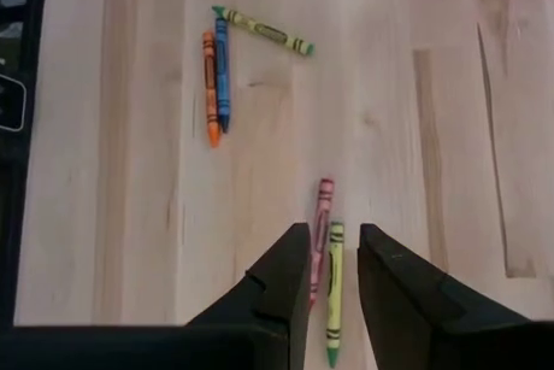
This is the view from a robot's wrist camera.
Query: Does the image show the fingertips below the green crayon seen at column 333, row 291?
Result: no
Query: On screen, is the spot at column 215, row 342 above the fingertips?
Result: no
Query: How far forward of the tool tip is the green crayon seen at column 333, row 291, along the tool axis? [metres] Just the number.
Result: 0.116
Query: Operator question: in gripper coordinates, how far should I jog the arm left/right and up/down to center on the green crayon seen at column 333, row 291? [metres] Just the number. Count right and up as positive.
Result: 0.008, -0.100
